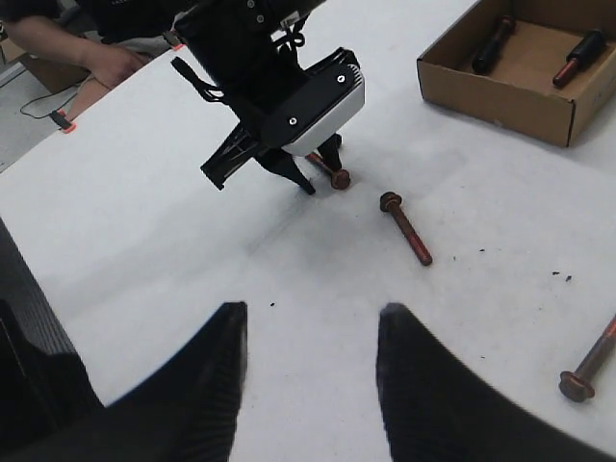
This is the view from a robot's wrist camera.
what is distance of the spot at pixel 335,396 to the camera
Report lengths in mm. 334 mm, roughly.
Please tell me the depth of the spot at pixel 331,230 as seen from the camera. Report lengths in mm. Roughly 420 mm.
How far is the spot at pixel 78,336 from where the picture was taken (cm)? Depth: 43.3 cm.
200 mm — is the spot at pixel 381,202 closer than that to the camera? no
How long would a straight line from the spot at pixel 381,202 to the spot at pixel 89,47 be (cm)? Looks like 86.6 cm.
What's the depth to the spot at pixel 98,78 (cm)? Close to 100.0 cm.
